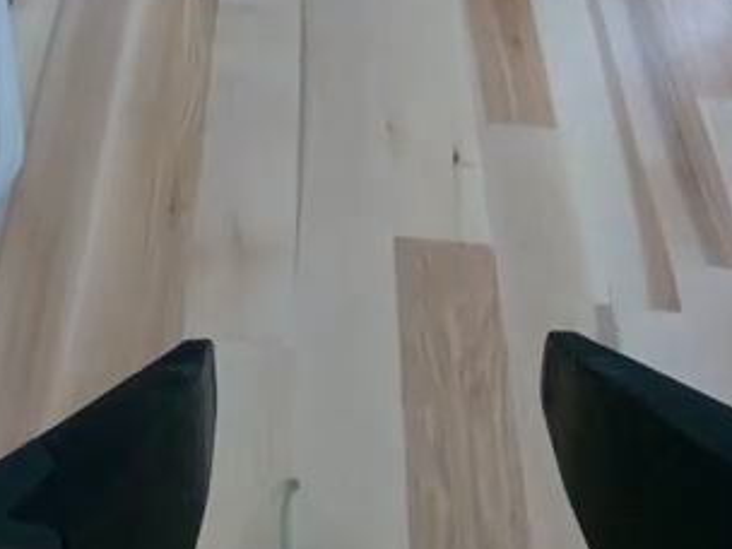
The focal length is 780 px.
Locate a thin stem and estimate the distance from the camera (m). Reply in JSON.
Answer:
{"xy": [292, 521], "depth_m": 0.281}

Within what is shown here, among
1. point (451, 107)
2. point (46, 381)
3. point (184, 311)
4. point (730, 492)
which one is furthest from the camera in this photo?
point (451, 107)

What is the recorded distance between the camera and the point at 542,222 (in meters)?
0.378

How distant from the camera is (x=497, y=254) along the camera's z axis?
1.190 feet

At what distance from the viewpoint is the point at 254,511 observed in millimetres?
279

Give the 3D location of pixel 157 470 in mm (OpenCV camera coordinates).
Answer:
(-21, 19, 77)

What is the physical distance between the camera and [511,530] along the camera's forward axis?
11.81 inches

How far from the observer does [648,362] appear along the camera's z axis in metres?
0.353

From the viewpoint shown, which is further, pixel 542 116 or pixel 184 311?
pixel 542 116

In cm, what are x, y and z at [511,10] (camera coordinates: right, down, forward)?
(8.3, -15.3, 45.1)

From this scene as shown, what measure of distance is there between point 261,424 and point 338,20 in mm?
228

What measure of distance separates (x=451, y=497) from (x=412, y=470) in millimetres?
17

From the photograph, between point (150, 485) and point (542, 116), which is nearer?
point (150, 485)

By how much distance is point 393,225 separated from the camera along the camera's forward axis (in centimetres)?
35.6

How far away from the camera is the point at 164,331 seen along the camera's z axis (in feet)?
0.997

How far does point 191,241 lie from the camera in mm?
326

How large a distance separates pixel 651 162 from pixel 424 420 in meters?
0.198
